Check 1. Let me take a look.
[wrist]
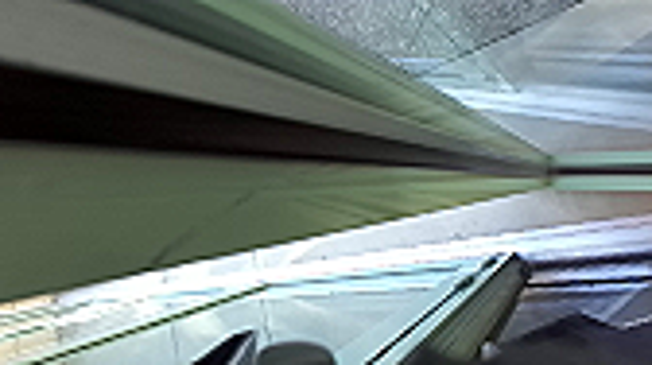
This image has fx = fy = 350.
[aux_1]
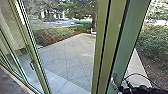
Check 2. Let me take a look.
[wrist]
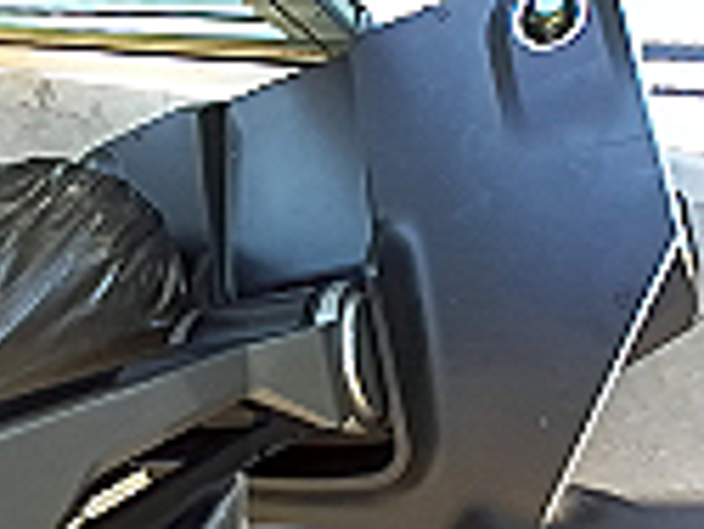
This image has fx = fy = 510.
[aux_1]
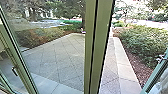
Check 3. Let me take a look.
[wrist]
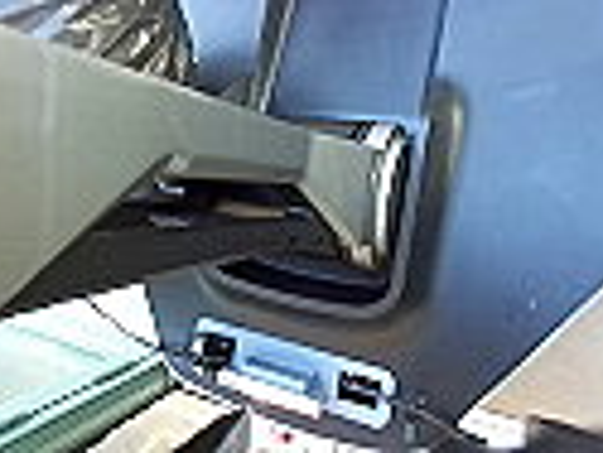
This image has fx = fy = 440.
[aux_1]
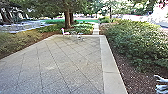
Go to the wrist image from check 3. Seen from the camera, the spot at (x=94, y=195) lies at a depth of 13.2 centimetres.
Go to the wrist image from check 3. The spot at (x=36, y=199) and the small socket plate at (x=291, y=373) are 35.7 centimetres apart.
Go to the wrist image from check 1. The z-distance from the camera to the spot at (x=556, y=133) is 93.9 centimetres.
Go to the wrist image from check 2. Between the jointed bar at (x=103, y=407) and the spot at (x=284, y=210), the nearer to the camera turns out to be the jointed bar at (x=103, y=407).
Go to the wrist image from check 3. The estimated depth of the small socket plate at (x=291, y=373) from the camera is 43.3 centimetres.
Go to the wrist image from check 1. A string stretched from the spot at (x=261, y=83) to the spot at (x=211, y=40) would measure 2.7 centimetres.
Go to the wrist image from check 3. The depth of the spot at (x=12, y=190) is 11.1 centimetres.
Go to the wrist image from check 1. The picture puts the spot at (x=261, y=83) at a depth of 15.9 centimetres.
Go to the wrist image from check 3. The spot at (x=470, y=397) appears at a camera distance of 36.8 centimetres.
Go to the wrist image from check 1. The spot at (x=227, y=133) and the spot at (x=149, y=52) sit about 4.1 centimetres from each other.
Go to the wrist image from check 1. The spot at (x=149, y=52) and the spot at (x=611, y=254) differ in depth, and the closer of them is the spot at (x=149, y=52).
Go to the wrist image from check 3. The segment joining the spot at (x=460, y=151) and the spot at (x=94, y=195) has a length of 31.9 centimetres.
